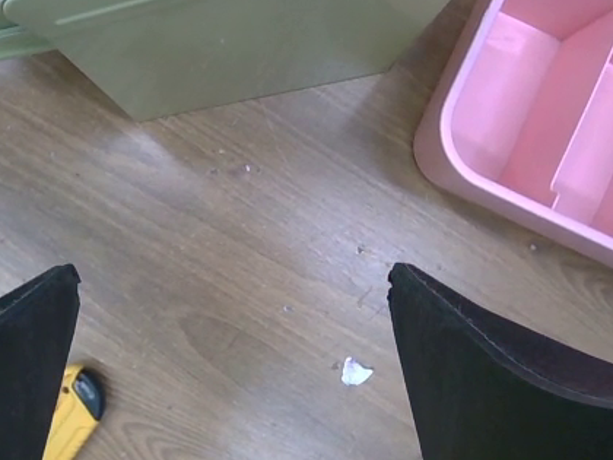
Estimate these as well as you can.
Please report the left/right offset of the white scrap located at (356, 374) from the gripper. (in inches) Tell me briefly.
From here, 2.5 inches to the right.
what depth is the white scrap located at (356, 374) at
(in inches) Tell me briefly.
The depth is 12.8 inches.
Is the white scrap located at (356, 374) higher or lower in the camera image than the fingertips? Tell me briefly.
In the camera image, the white scrap located at (356, 374) appears lower than the fingertips.
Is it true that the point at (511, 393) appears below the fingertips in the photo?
Yes.
